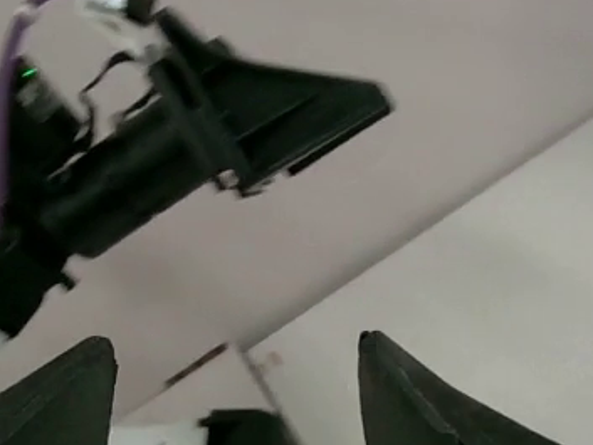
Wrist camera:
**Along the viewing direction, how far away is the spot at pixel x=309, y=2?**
73.2 centimeters

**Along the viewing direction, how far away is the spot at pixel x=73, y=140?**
36.5 centimeters

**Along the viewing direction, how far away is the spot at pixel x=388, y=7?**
76.6 centimeters

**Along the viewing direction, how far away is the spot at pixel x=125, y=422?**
83.3 centimeters

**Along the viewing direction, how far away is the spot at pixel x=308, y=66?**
75.6 centimeters

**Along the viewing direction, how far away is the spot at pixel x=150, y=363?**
82.6 centimeters

